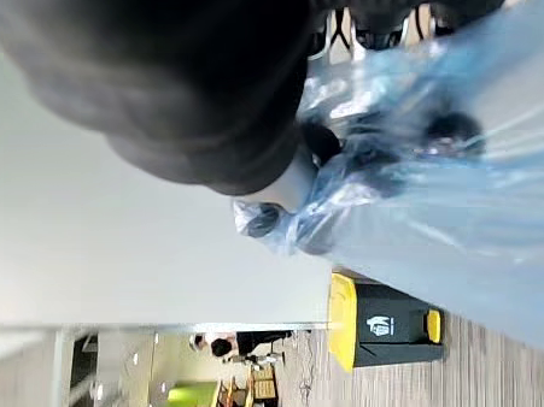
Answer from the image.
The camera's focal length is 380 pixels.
> Depth estimate for point [462, 388], please. Answer in cm. Roughly is fine. Return JSON.
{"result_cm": 118}
> What's the distance from my viewpoint to point [397, 10], in cm? Roughly is fine. Return JSON.
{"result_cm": 8}
> For the log: distance between point [397, 10] and point [462, 388], in cm? Roughly is fine. Return JSON.
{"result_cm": 140}
> Say the depth of point [463, 220]. Answer in cm. Roughly is fine. Return JSON.
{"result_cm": 9}
> Please determine how far apart point [421, 108] and point [262, 190] are. Answer in cm. Roughly is fine. Return JSON.
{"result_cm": 5}
